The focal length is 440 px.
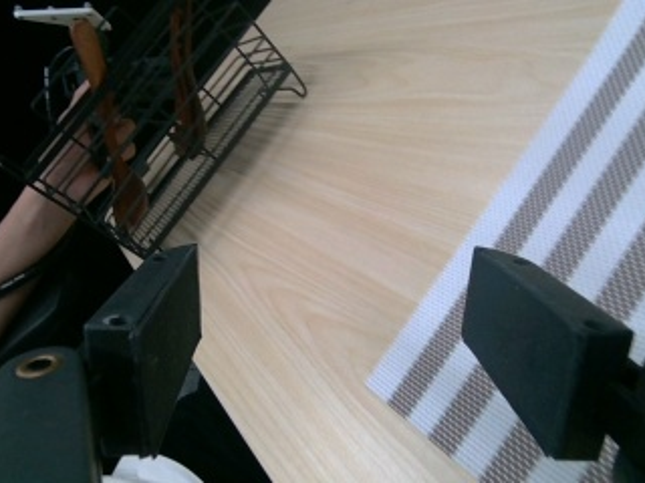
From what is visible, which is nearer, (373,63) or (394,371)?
(394,371)

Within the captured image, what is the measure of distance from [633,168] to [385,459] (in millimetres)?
149

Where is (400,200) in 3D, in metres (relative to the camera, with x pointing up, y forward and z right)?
(0.023, 0.247, 0.042)

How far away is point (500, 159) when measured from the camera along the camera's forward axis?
220mm

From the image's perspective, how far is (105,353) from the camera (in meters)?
0.065

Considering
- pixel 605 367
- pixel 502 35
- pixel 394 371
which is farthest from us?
pixel 502 35

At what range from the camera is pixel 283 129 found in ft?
1.247

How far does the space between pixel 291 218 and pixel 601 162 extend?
17.8cm

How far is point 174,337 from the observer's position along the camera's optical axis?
0.081m

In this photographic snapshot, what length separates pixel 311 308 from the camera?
243 millimetres

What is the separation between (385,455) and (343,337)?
6.0cm

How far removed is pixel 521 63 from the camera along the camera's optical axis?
9.74 inches

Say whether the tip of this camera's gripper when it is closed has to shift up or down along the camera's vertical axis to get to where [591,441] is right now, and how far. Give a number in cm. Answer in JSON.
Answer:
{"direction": "down", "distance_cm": 2.4}

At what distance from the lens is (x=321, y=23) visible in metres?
0.456

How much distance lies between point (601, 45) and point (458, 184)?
93 millimetres

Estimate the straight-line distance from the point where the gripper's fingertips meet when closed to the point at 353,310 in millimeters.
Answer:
115

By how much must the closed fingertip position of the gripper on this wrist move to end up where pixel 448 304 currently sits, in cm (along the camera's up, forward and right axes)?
(-1.9, 8.1, 5.4)

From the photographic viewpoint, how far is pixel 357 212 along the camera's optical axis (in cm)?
26.3

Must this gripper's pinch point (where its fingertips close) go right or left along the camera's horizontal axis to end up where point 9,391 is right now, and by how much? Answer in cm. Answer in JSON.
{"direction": "left", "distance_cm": 4.2}

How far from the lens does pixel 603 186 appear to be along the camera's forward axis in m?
0.182

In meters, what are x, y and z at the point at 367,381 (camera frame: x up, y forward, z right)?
(-0.063, 0.197, 0.020)

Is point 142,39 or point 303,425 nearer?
point 303,425

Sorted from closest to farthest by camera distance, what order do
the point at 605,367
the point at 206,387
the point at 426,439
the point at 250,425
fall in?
the point at 605,367, the point at 426,439, the point at 250,425, the point at 206,387

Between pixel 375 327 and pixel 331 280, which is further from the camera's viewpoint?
pixel 331 280

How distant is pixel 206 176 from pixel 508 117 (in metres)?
0.221

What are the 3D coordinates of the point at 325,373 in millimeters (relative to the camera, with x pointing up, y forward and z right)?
(-64, 213, 1)

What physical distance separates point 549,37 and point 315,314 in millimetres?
197
